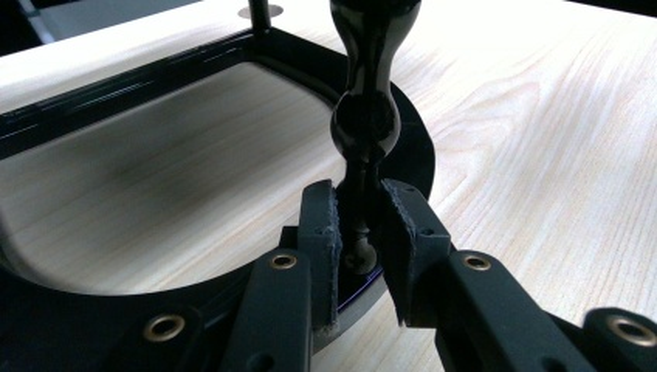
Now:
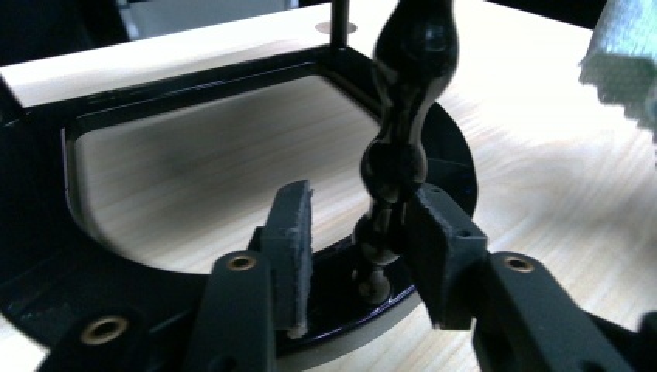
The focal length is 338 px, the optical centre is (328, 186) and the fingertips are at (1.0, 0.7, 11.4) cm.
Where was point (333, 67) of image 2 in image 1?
[262, 51]
